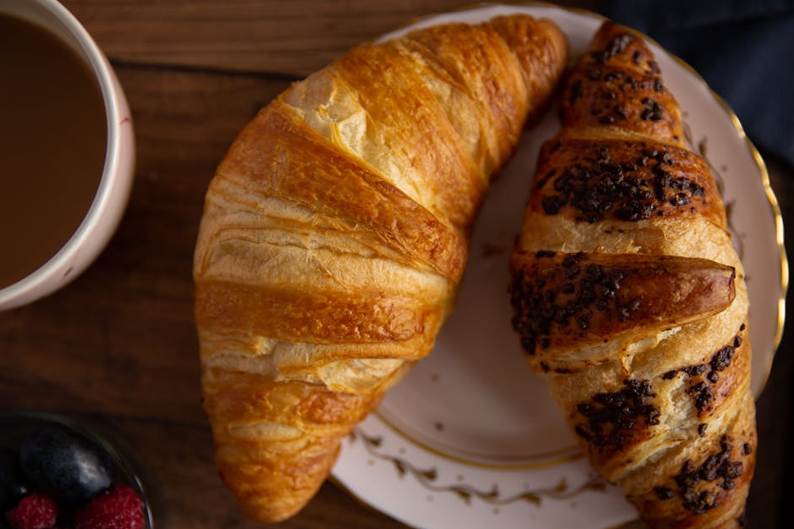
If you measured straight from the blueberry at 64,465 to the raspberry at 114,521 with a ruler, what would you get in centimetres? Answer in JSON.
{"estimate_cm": 2.1}
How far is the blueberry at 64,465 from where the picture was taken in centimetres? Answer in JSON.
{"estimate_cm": 29.1}
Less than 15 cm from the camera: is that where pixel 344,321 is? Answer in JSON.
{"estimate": false}
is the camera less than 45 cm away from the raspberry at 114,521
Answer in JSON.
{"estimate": true}
